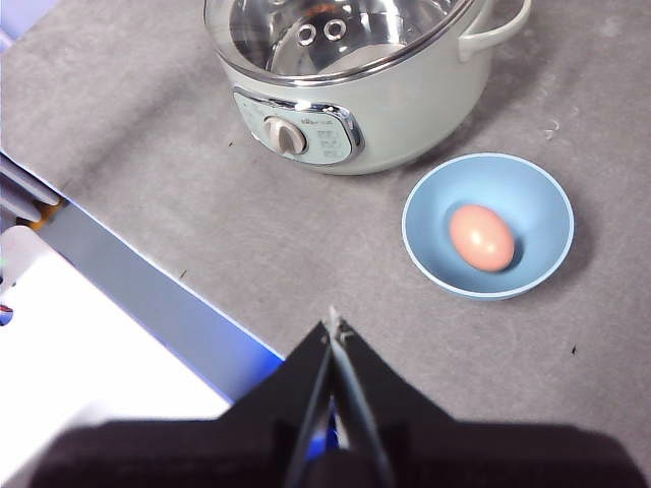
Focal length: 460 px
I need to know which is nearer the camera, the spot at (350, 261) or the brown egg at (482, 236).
Of the spot at (350, 261) and the brown egg at (482, 236), the one in front from the camera's view is the brown egg at (482, 236).
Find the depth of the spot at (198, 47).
From the lens, the spot at (198, 47) is about 60.4cm away.
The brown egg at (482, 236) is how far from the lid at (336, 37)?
The lid at (336, 37) and the brown egg at (482, 236) are 28.3cm apart.
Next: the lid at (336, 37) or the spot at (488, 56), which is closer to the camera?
Between the lid at (336, 37) and the spot at (488, 56), the one that comes first in depth is the spot at (488, 56).
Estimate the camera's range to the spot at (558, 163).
The spot at (558, 163) lies at roughly 40.7cm from the camera.
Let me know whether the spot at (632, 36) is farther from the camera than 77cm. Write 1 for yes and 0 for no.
0
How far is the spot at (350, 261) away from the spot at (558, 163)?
The direct distance between the spot at (350, 261) and the spot at (558, 163) works out to 20.3cm.
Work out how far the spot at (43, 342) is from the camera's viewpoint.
The depth of the spot at (43, 342) is 45.6cm.
